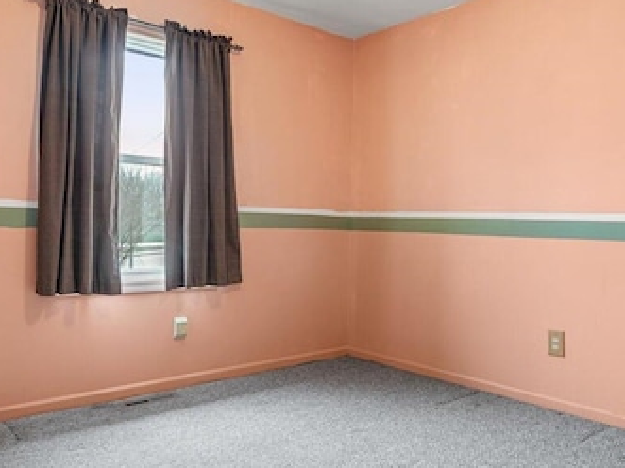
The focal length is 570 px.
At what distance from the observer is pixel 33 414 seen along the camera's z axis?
267cm

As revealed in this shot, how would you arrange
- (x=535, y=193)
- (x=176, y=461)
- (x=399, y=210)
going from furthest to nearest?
1. (x=399, y=210)
2. (x=535, y=193)
3. (x=176, y=461)

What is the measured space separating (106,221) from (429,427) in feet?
6.16

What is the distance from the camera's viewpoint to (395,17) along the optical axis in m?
3.77

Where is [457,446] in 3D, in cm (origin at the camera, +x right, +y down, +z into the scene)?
(62, 91, 249)

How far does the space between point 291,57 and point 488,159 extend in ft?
4.73

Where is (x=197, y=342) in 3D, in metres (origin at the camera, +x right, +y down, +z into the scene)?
(-0.69, 0.64, 3.31)

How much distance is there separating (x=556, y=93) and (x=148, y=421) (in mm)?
2687

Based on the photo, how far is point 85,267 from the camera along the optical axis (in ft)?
9.00

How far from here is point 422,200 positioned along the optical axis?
373 centimetres

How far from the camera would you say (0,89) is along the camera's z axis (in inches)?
101

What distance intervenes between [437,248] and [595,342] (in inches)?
41.2

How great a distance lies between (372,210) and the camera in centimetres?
404

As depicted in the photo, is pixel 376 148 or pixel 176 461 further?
pixel 376 148

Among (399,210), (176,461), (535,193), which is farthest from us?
(399,210)

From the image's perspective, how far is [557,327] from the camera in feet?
10.1

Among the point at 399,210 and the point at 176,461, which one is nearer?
the point at 176,461

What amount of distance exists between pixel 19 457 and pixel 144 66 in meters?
2.10

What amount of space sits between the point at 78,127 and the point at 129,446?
1.53 meters

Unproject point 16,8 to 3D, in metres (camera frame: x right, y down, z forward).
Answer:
(-1.41, -1.07, 2.60)

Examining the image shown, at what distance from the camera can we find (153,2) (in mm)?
3095

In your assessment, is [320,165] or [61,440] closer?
[61,440]

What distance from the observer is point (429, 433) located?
8.66 ft
